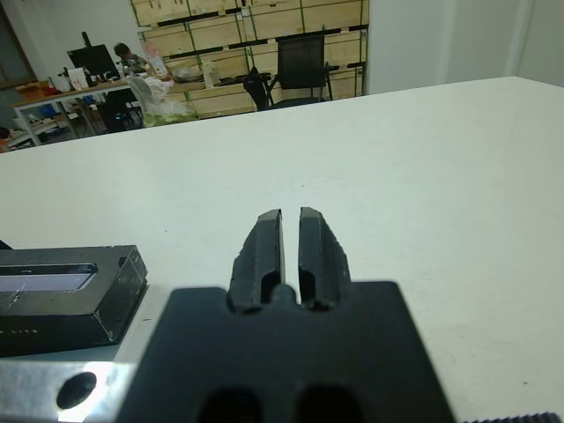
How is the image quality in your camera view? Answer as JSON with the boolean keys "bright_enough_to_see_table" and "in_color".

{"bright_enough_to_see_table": true, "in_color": true}

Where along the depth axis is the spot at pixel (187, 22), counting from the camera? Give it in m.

I'd estimate 2.38 meters.

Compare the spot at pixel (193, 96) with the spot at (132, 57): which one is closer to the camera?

The spot at pixel (193, 96).

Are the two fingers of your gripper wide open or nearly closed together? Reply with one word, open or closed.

Closed

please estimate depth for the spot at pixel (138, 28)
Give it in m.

Approximately 2.44 meters.

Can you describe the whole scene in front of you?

My dark gripper points out over a large, mostly bare white tabletop, with a dark box-shaped object at the left edge. Beyond the table there is a black chair in front of stacked wooden crates. A cluttered desk with a monitor stands in the background on the left.

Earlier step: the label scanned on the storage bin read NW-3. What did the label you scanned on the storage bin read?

The storage bin's label read NW-3.

